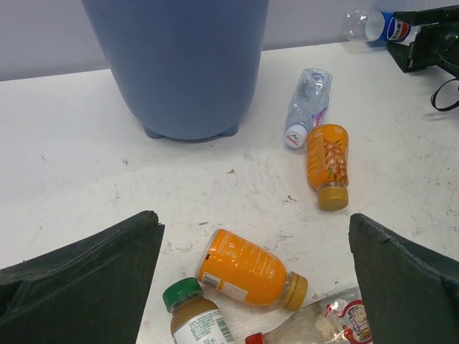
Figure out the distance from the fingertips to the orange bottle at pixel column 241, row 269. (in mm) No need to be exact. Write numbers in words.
one hundred ninety-seven millimetres

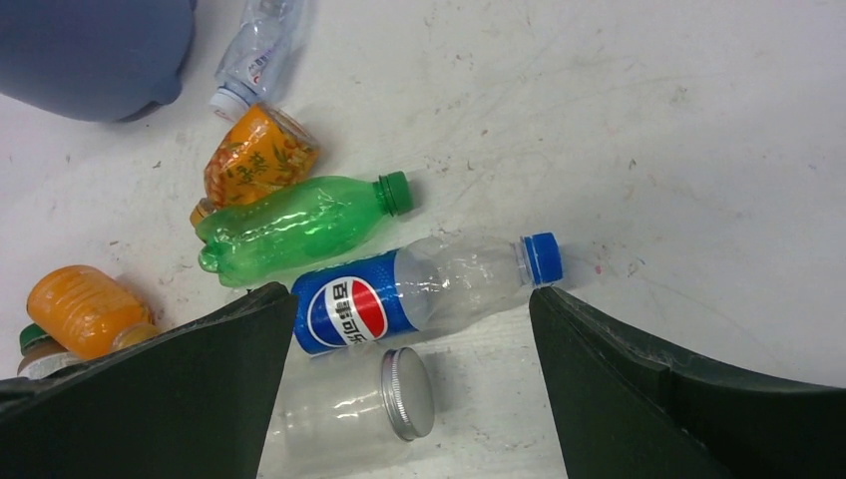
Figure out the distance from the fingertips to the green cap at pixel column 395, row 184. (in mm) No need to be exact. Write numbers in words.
one hundred seventy-two millimetres

